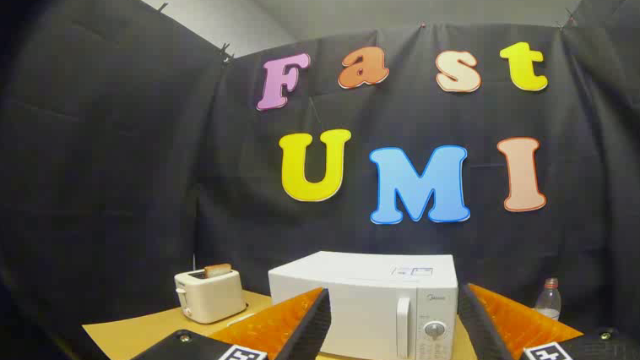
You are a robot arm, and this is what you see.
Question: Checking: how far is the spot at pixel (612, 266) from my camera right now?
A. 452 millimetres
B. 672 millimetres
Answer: A

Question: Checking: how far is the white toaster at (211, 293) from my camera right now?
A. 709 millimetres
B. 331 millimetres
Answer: A

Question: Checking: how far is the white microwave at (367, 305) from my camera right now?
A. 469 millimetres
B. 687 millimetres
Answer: A

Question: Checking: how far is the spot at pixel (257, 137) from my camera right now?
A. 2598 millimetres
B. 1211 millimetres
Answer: B

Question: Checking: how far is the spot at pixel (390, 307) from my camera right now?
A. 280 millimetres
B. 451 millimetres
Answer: B

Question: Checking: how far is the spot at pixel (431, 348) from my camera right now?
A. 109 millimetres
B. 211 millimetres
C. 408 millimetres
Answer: C

